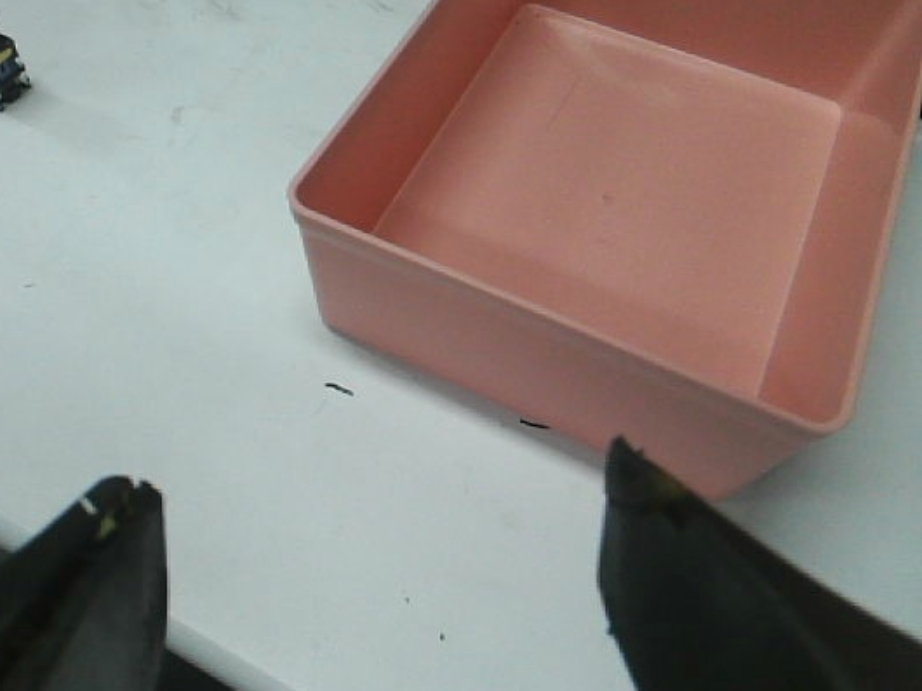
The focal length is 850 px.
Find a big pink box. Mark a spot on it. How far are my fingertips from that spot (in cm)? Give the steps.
Where the fingertips would meet: pixel (382, 531), depth ~ 11.7 cm
Big pink box: pixel (574, 195), depth ~ 50.0 cm
Forward = object depth - fingertip depth = 50.0 - 11.7 = 38.3 cm
Right of the fingertips ~ 12.2 cm
Down from the fingertips ~ -9.1 cm
Total distance = sqrt(forward**2 + right**2 + down**2) = sqrt(38.3**2 + 12.2**2 + (-9.1)**2) = 41.2 cm
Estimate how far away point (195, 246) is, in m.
0.482
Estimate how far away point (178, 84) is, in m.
0.554
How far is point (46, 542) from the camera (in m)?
0.093
